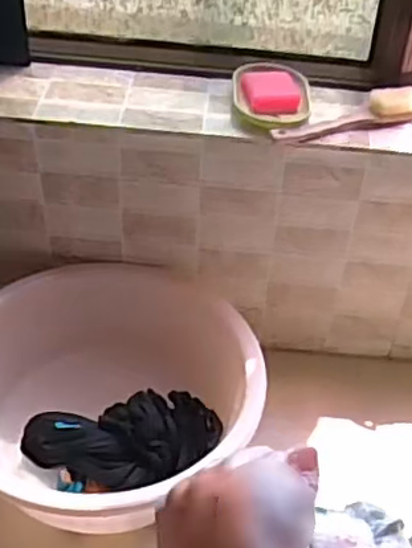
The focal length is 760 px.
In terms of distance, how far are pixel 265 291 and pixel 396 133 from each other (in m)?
0.280

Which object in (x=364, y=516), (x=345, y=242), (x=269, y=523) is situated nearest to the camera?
(x=269, y=523)

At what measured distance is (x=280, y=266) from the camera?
103.1cm

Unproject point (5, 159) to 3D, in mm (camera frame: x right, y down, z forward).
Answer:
(-245, -139, 958)

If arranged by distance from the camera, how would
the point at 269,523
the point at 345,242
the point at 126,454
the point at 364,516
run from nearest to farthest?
the point at 269,523, the point at 364,516, the point at 126,454, the point at 345,242

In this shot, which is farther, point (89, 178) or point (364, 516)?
point (89, 178)

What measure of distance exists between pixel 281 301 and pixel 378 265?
14.5cm

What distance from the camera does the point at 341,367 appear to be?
3.689 feet

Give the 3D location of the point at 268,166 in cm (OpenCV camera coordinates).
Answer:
(7.6, -13.0, 93.5)

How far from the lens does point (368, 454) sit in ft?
3.336

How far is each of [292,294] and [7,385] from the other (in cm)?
40.5

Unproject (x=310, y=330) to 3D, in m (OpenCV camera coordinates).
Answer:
(0.155, 0.083, 1.106)

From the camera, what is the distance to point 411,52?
968mm

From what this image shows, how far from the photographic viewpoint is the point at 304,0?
3.244ft

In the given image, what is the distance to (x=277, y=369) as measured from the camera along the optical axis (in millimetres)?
1118

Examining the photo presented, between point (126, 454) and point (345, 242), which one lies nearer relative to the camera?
point (126, 454)

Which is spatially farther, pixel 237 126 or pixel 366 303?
pixel 366 303

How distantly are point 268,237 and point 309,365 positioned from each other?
23.4 cm

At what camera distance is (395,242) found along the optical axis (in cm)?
99.0

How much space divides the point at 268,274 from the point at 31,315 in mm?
321

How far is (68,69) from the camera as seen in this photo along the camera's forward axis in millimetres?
1021

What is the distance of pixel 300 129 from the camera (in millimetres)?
902
